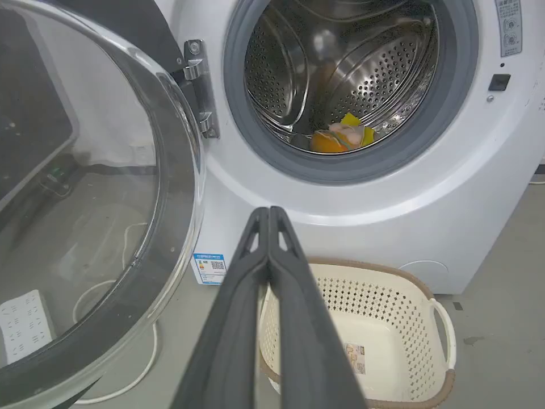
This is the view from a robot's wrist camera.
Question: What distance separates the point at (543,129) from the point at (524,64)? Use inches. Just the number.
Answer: 3.9

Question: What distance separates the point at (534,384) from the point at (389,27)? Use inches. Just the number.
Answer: 31.0

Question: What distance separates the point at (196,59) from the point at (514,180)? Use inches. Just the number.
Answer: 20.4

